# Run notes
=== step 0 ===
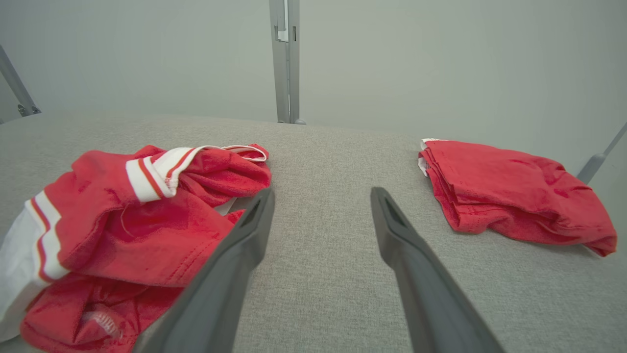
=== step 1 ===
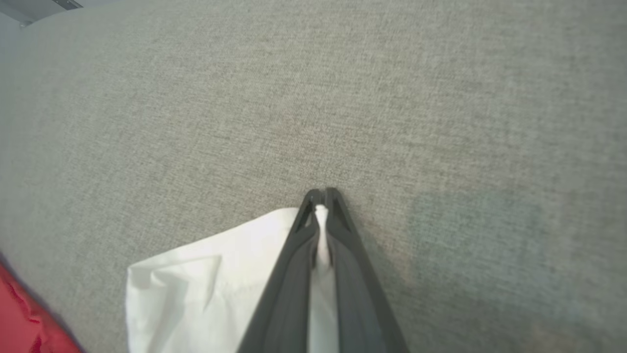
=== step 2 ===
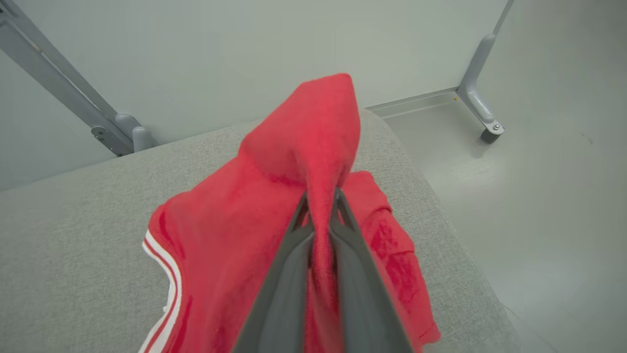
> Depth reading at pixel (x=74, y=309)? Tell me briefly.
Around 7.7 in.
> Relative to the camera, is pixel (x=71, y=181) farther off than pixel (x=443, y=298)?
yes
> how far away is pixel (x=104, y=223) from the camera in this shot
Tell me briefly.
9.3 in or so.
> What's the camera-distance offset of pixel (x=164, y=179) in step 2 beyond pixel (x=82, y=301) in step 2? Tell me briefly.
Roughly 2.6 in.
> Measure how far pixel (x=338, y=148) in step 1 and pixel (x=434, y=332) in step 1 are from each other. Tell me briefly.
Approximately 2.9 in.
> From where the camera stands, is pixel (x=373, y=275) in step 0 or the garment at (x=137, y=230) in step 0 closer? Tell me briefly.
That would be the garment at (x=137, y=230) in step 0.
